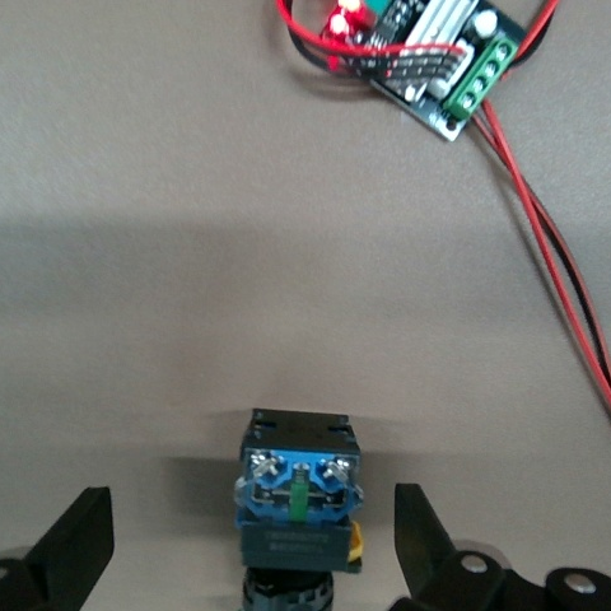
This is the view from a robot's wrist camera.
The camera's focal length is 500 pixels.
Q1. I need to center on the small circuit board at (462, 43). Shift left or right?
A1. right

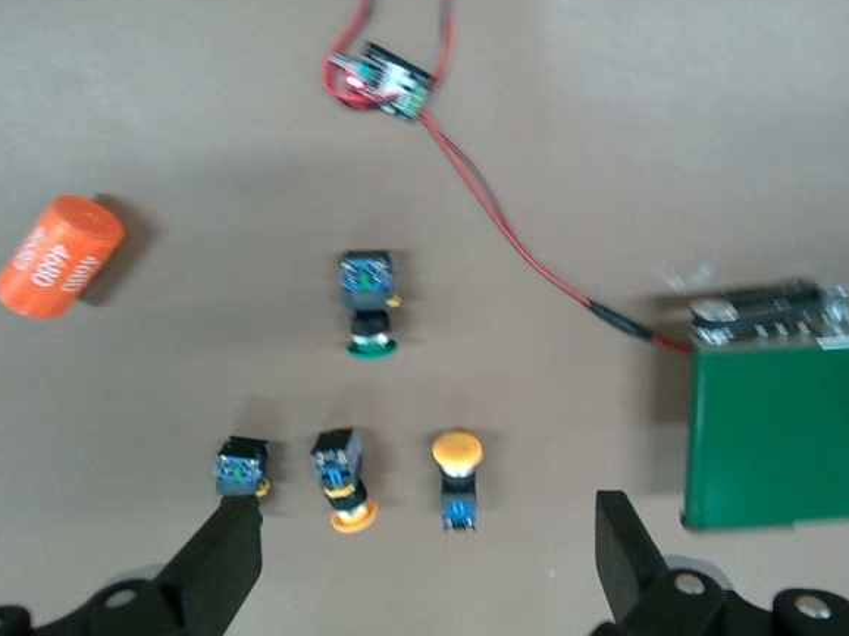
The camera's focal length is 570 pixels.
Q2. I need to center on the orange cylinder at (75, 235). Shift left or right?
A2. left

